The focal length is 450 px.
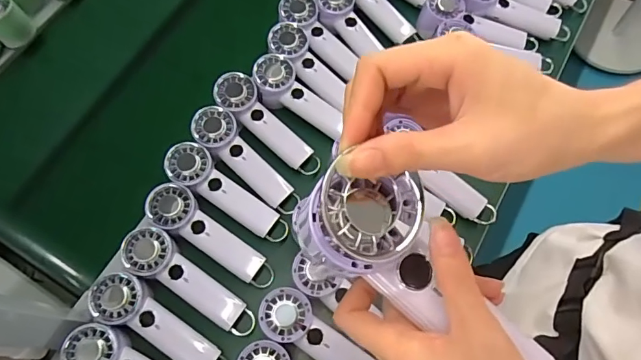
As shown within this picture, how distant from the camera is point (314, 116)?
69.1 centimetres

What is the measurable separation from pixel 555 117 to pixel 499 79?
1.21 inches

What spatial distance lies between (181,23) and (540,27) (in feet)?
2.072

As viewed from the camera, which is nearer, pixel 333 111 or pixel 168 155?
pixel 168 155

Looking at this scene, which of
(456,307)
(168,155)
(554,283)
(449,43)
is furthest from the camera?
(168,155)

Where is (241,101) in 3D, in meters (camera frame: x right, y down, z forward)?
(-0.116, -0.116, 0.665)

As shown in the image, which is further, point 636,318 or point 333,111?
point 333,111

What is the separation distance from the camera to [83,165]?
767 mm

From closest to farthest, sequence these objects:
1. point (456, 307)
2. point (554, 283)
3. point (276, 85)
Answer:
point (456, 307), point (554, 283), point (276, 85)

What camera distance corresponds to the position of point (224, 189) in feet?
2.084

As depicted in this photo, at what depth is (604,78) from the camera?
162.4 cm

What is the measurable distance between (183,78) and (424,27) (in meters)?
0.426

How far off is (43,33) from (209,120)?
1.434 ft

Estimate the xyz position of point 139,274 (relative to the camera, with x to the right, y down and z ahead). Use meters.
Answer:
(-0.228, 0.119, 0.567)

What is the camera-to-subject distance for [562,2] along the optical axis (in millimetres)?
775

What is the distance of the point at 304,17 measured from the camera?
0.722 m

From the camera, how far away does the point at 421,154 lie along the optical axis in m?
0.209

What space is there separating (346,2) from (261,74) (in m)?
0.200

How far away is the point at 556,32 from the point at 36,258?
3.044 feet

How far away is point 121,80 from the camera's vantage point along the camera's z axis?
0.806m

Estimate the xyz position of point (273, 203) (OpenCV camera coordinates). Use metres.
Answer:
(-0.067, 0.034, 0.640)

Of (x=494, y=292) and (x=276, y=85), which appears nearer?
(x=494, y=292)

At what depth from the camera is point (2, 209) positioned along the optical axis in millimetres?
738
